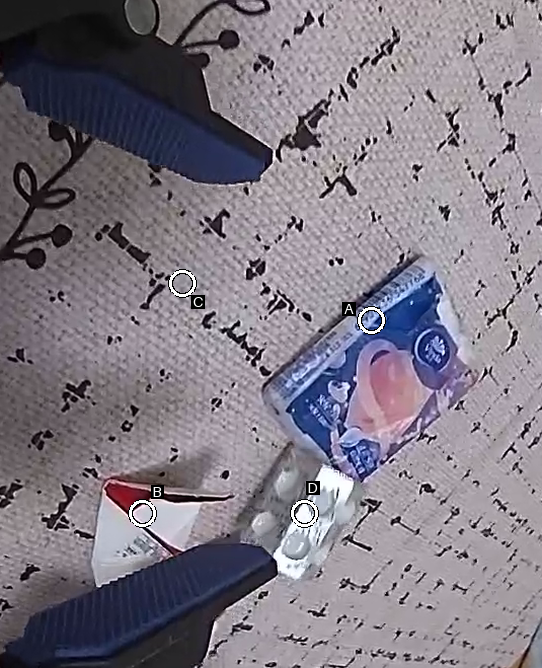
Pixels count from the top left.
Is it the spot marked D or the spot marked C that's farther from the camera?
The spot marked D
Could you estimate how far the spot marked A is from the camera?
20.2 centimeters
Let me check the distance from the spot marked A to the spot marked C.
6.4 centimeters
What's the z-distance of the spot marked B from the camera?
20.1 centimeters
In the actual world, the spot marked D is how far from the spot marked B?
5.7 centimeters
